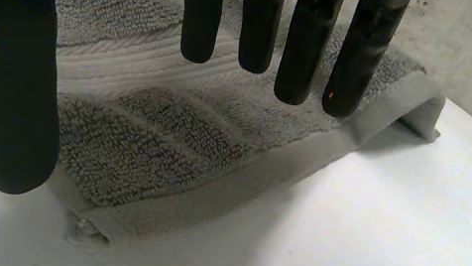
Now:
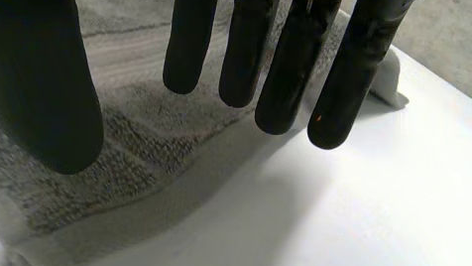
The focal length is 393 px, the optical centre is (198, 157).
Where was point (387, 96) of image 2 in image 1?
[423, 129]
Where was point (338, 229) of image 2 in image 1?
out of view
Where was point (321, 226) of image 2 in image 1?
[378, 264]
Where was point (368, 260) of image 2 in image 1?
out of view
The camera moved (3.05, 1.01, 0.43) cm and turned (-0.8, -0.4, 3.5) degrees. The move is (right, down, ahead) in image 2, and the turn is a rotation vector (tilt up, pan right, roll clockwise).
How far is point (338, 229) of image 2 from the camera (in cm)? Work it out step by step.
Match in image 1: out of view, so can't triangulate
Depth by eye ≈ 17.2 cm
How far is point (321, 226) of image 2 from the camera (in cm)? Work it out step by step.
Match in image 1: (378, 264)
Lens distortion: small
Without the rotation = (378, 264) rotated by (0.8, 0.4, -3.5) degrees = (387, 247)
Disparity in x = 387 - 321 = 66 px
Pixels from centre = 387 - 198 = 189 px
Depth = (focal length * move right - pixels from centre * move ahead) / disparity = (393 * 3.05 - 189 * 0.43) / 66 = (1198.65 - 81.27) / 66 = 1117.38 / 66 = 16.9 cm
